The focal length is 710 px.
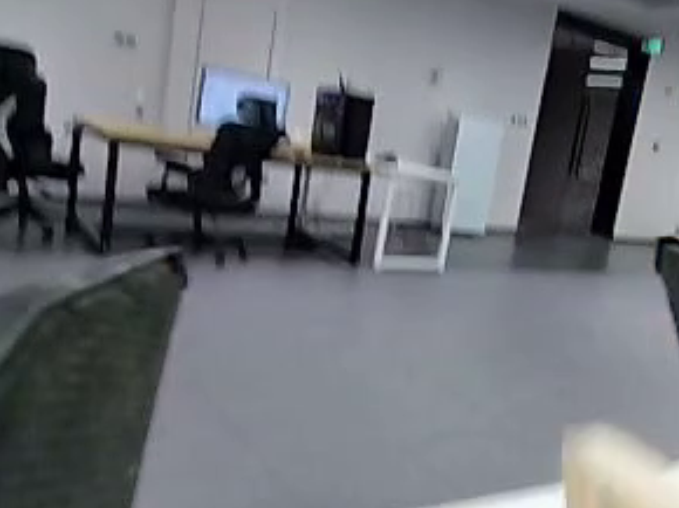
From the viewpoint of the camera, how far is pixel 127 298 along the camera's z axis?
8.4 centimetres

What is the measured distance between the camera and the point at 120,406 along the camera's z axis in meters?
0.08

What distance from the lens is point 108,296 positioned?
8.0 centimetres

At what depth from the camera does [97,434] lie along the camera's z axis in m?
0.08
